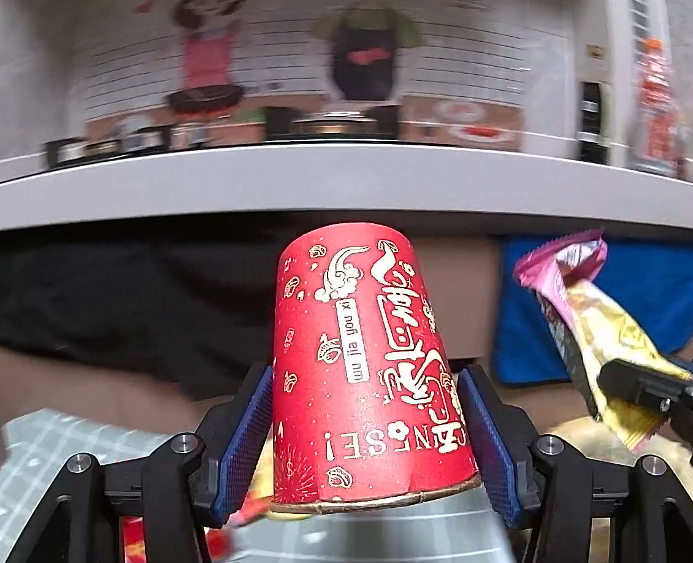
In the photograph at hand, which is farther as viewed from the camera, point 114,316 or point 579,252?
point 114,316

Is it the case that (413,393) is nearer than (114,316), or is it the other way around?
(413,393)

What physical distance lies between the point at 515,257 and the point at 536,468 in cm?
29.1

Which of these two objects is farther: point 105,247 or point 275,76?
point 275,76

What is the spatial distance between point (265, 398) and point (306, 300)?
3.0cm

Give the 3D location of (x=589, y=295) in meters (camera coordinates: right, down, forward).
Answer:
(0.155, 0.010, 0.206)

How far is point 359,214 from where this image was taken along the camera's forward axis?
1.059 feet

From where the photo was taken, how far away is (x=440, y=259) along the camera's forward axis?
339mm

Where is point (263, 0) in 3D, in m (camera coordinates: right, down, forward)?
(-0.210, -0.669, 0.704)

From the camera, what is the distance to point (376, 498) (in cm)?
6.9

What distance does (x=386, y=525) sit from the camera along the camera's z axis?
315mm

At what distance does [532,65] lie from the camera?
75.3 cm

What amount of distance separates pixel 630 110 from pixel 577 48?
25.9 cm

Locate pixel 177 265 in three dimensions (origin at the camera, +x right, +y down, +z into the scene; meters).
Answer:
(-0.160, -0.014, 0.332)

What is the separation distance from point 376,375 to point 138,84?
3.351 ft

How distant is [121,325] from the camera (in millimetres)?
345

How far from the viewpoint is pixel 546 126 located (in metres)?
0.810

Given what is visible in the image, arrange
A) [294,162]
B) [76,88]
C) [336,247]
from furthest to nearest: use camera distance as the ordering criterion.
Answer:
1. [76,88]
2. [294,162]
3. [336,247]

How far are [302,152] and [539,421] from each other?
0.419m

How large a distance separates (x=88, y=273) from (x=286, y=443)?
1.175 ft

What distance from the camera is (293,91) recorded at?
2.602ft

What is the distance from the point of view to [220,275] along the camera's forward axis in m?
0.331

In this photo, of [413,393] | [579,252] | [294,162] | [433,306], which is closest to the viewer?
[413,393]
